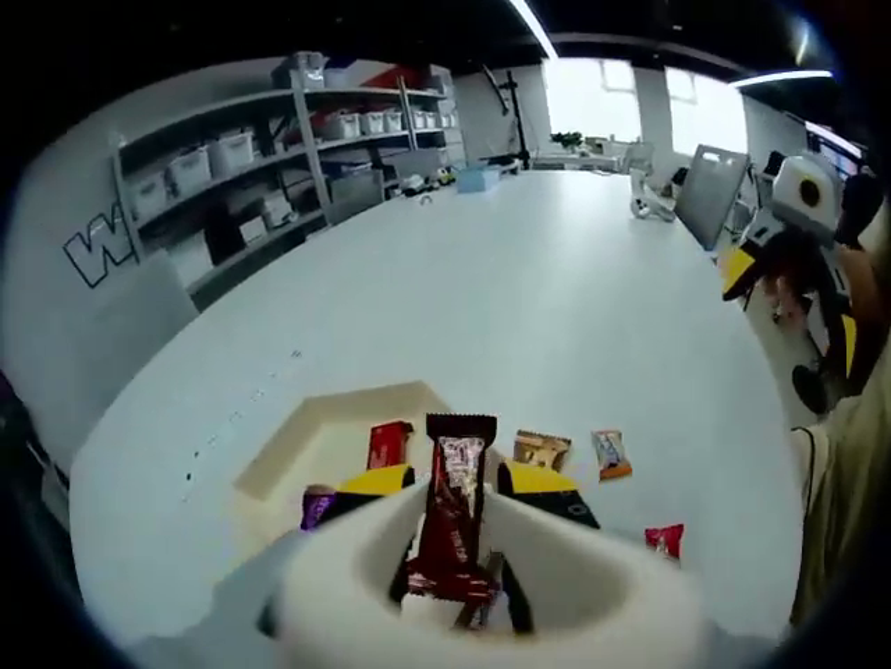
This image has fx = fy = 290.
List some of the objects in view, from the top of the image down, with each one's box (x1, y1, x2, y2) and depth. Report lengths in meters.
- white plastic bin: [383, 109, 404, 132]; 2.484 m
- white plastic bin: [361, 112, 384, 135]; 2.253 m
- white plastic bin: [425, 112, 439, 130]; 3.058 m
- white plastic bin: [323, 113, 361, 139]; 2.070 m
- green potted plant: [550, 132, 583, 152]; 2.791 m
- blue box: [457, 167, 501, 194]; 1.048 m
- gray office chair: [327, 170, 384, 226]; 1.972 m
- beige hexagonal tray: [235, 380, 450, 559]; 0.234 m
- purple wrapped candy: [299, 484, 336, 531]; 0.173 m

